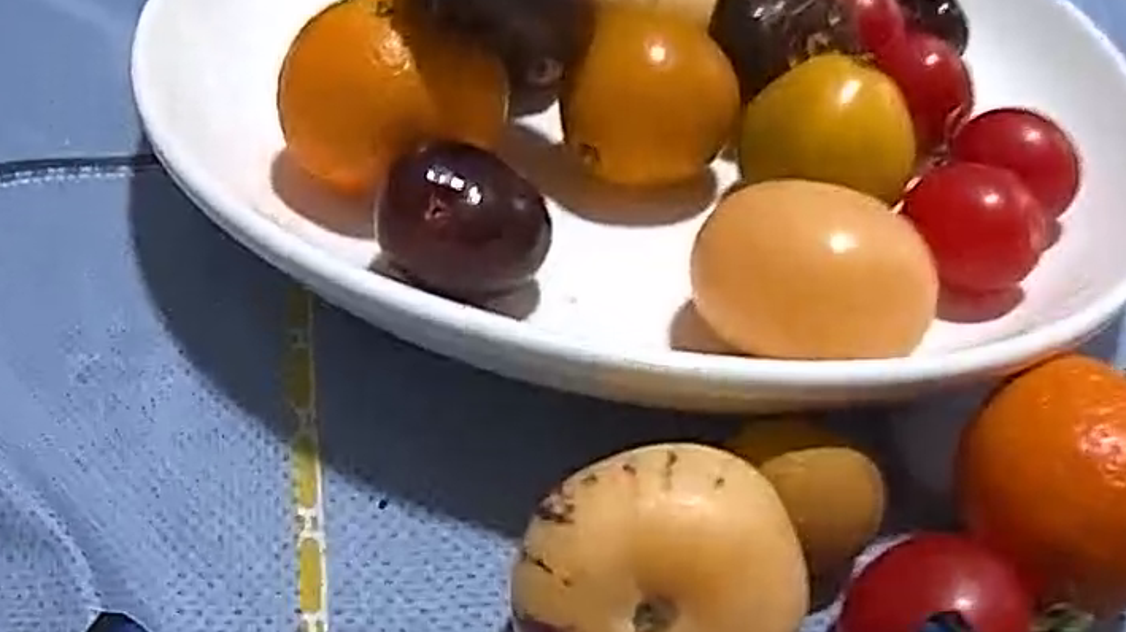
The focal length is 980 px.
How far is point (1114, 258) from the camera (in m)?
0.18
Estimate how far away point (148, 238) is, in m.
0.21
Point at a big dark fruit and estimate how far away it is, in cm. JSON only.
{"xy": [458, 223], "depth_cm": 16.3}
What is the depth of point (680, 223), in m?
0.20
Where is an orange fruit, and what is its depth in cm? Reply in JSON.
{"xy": [1075, 472], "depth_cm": 13.0}
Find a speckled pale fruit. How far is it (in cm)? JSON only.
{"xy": [661, 574], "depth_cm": 12.1}
